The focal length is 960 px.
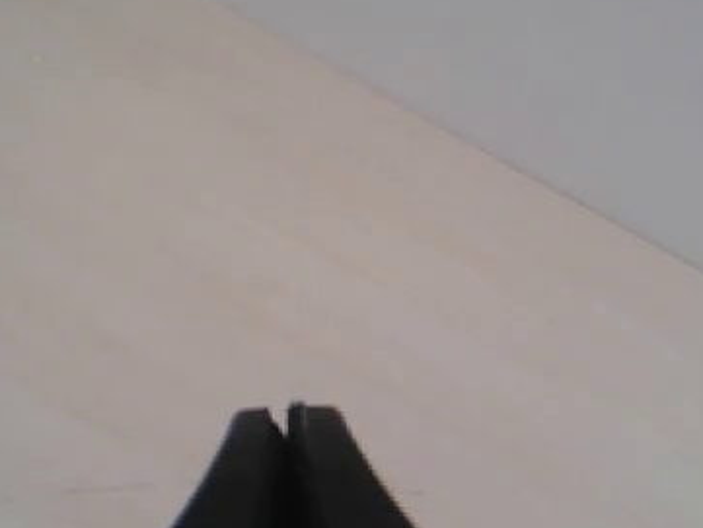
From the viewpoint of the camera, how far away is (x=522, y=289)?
0.545 metres

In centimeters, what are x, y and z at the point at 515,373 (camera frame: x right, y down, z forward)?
(7.9, 5.3, 48.1)

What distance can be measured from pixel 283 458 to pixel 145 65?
0.475m

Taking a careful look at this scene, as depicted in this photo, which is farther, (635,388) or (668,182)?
(668,182)

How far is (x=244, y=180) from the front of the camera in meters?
0.500

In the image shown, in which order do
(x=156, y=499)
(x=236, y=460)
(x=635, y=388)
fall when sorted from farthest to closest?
(x=635, y=388) → (x=156, y=499) → (x=236, y=460)

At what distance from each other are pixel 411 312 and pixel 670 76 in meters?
0.236

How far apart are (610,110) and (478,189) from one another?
0.094 metres

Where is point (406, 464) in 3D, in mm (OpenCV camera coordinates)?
(22, 82, 399)

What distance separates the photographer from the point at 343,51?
63.2 cm

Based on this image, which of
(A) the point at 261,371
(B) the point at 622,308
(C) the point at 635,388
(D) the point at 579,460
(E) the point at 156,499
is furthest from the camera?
(B) the point at 622,308

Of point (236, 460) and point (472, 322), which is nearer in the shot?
point (236, 460)

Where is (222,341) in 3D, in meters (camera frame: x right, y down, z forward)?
(-0.054, 0.033, 0.402)

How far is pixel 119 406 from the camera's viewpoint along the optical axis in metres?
0.351

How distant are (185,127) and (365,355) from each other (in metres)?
0.167

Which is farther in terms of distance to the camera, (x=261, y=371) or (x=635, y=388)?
(x=635, y=388)

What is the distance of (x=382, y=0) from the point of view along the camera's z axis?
603mm

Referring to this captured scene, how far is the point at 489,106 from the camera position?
24.73 inches

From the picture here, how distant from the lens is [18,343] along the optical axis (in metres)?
0.351

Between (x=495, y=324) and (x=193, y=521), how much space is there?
426 millimetres

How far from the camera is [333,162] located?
55.5 cm

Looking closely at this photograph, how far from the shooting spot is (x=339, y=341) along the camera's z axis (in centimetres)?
43.7

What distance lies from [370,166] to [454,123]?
0.322ft
